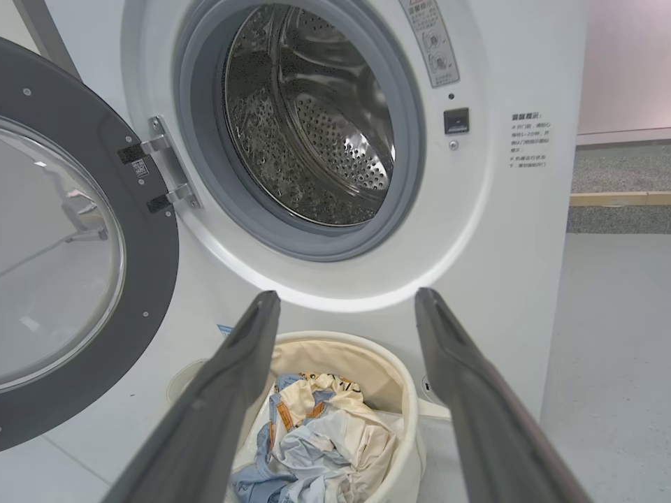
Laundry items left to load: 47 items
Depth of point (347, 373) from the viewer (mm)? 526
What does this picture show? It shows an open front-loading washing machine with a basket of crumpled fabric in front of it, seen from between two gripper fingers.
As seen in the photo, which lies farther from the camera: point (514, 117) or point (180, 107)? point (180, 107)
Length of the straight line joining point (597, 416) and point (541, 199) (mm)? 440
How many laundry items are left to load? 47 items
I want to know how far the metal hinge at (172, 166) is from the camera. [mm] 513
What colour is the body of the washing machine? The body of the washing machine is white.
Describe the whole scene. A white front-loading washing machine stands with its round door swung open to the left, and its metal drum looks empty. Below the opening is a cream-coloured basket holding crumpled blue and cream fabric. Two dark gripper fingers reach in from the bottom of the view, and a pale floor is visible on the right.
